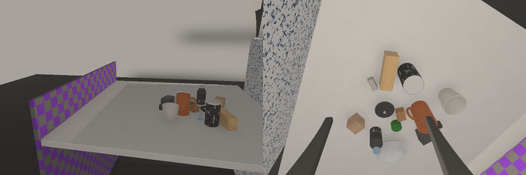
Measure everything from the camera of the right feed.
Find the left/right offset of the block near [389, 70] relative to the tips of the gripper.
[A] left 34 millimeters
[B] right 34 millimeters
[B] right 34 millimeters
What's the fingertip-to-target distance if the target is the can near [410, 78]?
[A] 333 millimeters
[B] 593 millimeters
[A] 333 millimeters
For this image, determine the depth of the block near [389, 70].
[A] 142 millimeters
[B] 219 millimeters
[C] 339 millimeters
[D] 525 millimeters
[D] 525 millimeters
